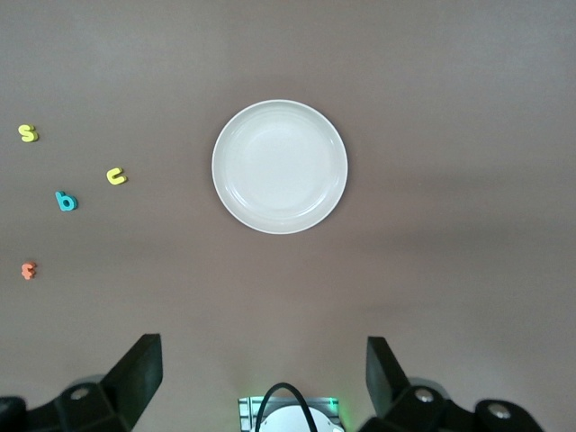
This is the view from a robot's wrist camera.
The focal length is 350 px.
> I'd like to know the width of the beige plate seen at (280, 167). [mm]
200
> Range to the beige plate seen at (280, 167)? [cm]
52.9
